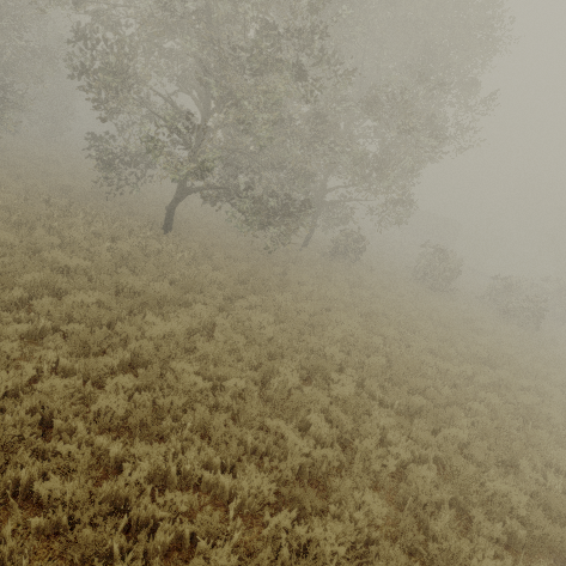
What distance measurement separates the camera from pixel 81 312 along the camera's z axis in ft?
27.8

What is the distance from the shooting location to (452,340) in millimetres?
15356

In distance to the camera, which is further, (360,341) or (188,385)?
(360,341)

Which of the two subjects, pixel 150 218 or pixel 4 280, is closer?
pixel 4 280

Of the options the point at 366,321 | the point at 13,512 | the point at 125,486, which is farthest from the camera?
the point at 366,321

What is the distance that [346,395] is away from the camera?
8052 mm

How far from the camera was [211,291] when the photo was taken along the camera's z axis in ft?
40.7

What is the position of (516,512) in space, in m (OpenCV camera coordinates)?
(4.00, 3.91, 6.74)

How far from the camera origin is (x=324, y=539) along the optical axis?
16.8ft

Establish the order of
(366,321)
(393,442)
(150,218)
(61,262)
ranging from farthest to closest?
(150,218)
(366,321)
(61,262)
(393,442)

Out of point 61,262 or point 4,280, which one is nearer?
point 4,280

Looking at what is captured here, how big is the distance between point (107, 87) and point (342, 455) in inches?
560

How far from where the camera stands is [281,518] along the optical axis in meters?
5.04

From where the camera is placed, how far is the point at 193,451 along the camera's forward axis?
19.2ft

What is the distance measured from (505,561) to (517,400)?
682 cm

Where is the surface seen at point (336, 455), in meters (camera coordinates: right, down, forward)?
(0.98, 3.08, 7.10)

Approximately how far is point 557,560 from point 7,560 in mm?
7991

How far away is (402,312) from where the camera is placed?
1732 cm

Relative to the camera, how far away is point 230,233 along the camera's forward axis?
21.3 meters

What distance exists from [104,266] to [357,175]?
43.3ft

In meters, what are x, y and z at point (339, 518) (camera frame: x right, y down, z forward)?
(0.84, 3.47, 5.90)

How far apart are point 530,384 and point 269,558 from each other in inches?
470
